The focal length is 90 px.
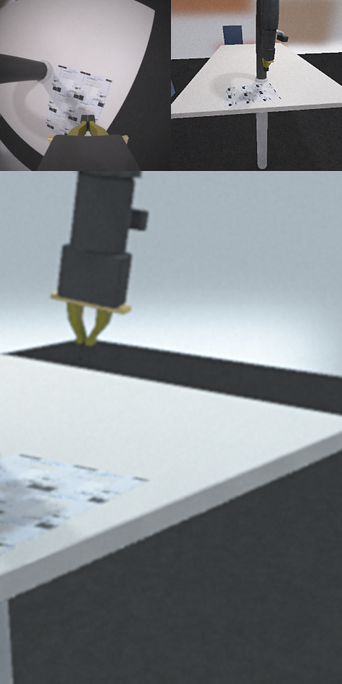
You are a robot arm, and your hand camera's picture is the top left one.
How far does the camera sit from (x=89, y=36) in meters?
0.28

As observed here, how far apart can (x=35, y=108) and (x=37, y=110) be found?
0.055 ft

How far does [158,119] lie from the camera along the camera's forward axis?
103.0 cm

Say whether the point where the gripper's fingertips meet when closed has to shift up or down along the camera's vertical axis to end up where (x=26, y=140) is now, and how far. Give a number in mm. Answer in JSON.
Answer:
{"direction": "down", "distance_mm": 291}

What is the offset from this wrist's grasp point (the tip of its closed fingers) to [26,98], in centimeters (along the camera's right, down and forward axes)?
(-29.0, 0.2, 22.1)

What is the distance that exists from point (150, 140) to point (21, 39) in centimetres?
210.0

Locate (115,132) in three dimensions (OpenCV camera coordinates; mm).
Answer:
(467, 752, 1196)

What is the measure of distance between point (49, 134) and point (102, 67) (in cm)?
38.3

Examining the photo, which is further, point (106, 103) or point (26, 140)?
point (26, 140)

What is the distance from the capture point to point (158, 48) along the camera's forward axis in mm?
955

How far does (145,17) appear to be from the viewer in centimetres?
22.7

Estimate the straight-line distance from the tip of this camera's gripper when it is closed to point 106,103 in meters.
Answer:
0.16

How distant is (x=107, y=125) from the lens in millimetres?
294

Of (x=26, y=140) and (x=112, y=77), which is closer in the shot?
(x=112, y=77)

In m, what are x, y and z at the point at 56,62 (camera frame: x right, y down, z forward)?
(-0.109, -0.088, 0.315)

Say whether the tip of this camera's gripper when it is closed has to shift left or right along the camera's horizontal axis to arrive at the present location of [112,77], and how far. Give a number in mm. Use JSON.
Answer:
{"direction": "right", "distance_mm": 85}

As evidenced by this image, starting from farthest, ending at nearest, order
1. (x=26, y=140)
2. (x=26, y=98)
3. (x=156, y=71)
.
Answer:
(x=156, y=71)
(x=26, y=140)
(x=26, y=98)

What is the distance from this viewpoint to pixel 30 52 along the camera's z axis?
342 mm

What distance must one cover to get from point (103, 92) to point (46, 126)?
298mm

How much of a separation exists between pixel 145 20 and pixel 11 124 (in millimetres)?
958

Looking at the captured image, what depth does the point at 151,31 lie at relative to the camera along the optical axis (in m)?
0.95

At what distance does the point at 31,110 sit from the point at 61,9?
0.50 m

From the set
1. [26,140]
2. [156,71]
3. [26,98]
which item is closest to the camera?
[26,98]

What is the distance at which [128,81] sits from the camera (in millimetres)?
269

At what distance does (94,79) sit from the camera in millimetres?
291

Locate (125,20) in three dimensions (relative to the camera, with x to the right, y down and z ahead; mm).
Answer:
(150, -252, 248)

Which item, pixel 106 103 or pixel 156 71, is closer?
pixel 106 103
